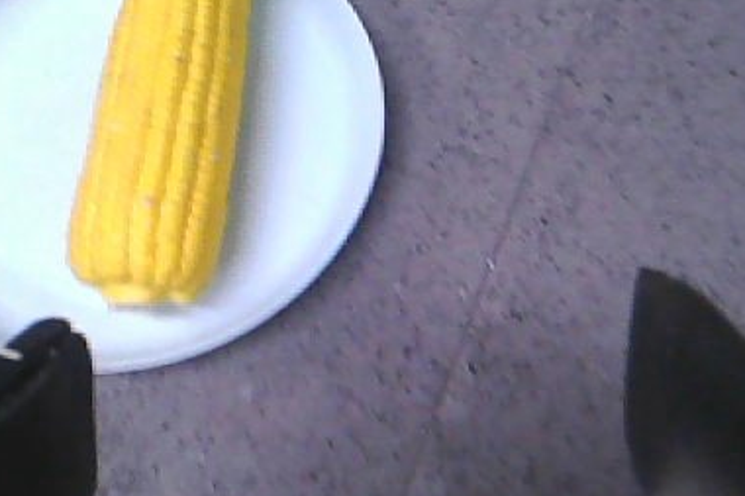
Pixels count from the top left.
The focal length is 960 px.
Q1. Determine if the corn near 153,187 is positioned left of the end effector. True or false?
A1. true

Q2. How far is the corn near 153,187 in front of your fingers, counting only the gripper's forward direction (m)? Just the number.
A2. 0.177

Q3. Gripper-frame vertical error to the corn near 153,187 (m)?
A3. 0.056 down

